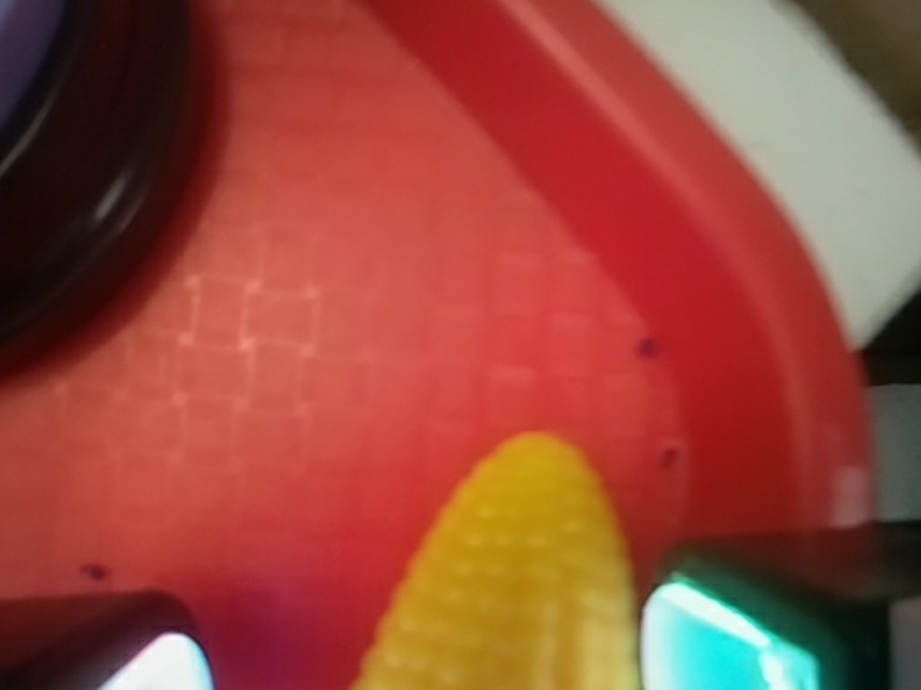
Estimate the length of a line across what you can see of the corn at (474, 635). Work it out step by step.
Physical size ≈ 2.8 cm
Edges: (377, 635), (634, 635)
Size in the image = 634 − 377 = 257 px
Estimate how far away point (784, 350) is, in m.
0.070
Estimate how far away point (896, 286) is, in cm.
9.3
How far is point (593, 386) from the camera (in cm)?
8.4
